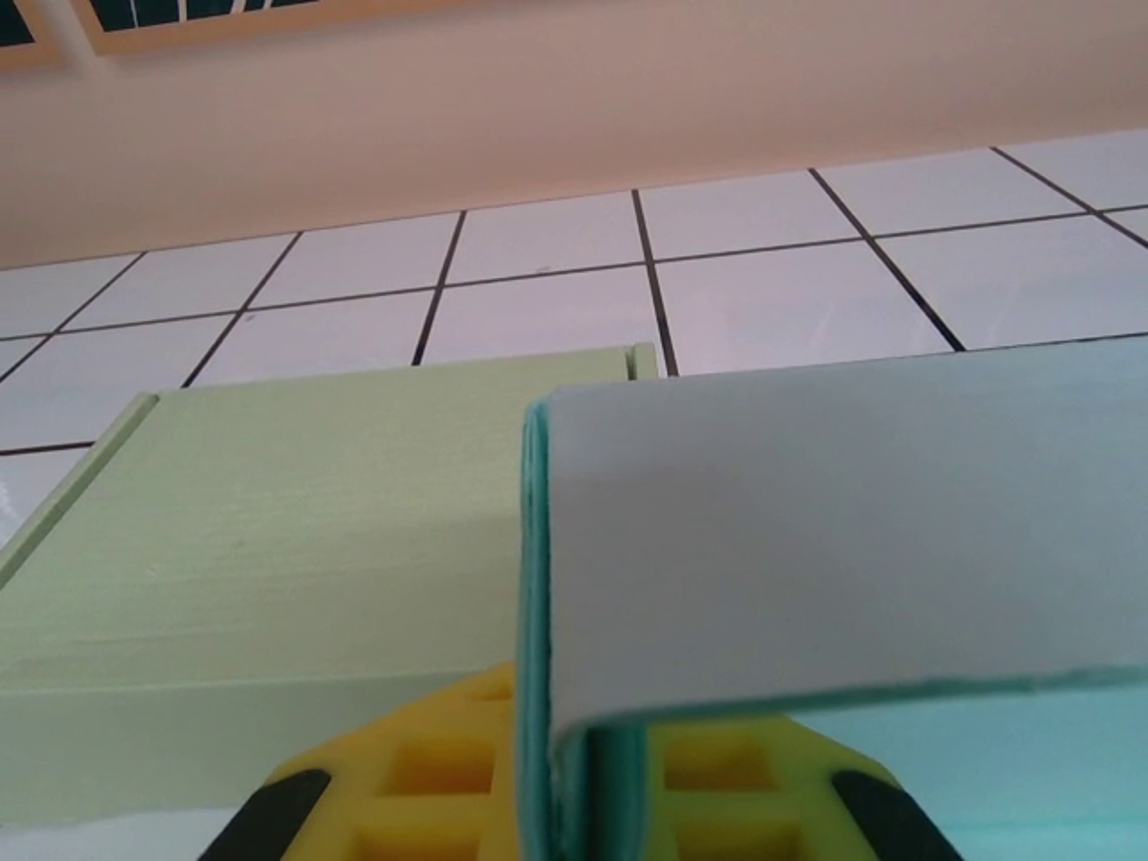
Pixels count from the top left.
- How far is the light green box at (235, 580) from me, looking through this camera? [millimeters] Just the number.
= 146
